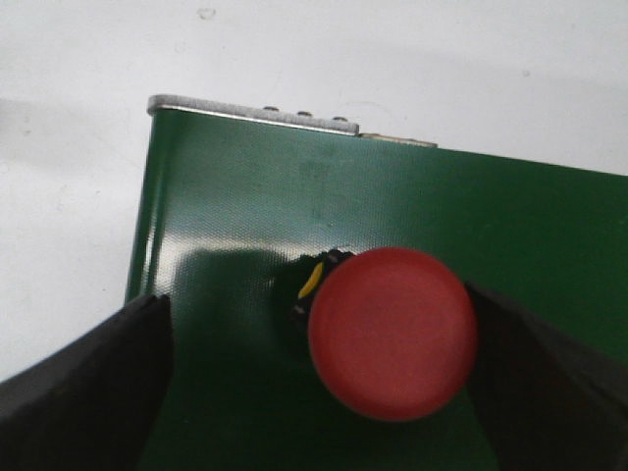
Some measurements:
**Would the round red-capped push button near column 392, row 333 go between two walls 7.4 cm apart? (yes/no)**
yes

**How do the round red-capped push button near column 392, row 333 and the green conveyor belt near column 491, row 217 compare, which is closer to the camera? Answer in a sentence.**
Comparing the round red-capped push button near column 392, row 333 and the green conveyor belt near column 491, row 217, the smaller distance from the camera belongs to the round red-capped push button.

